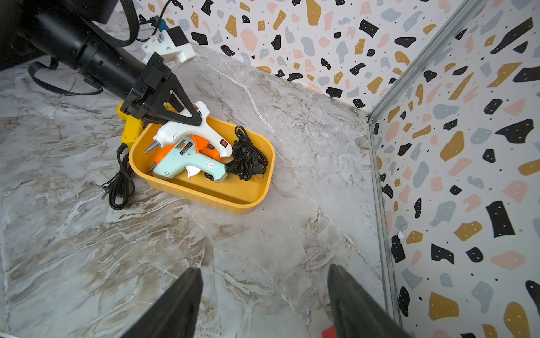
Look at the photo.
Q1. To slide the white glue gun near 173,130 toward the centre of the photo, which side of it should you push on, right or left?
a) right b) left
A1. b)

Q2. Which way should the gripper move sideways to back away from the white glue gun near 173,130, left or right, from the camera's view?
a) right b) left
A2. a)

